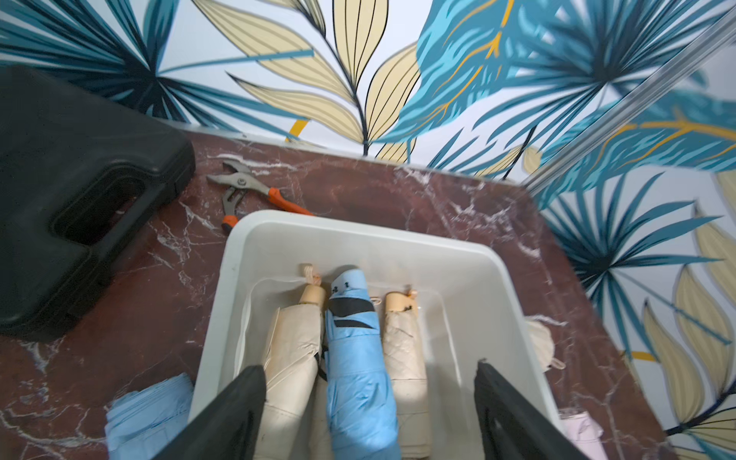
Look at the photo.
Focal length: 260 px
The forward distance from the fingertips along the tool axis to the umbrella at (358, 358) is 10 cm.
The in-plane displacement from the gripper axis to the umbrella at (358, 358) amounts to 1 cm left and 12 cm down.
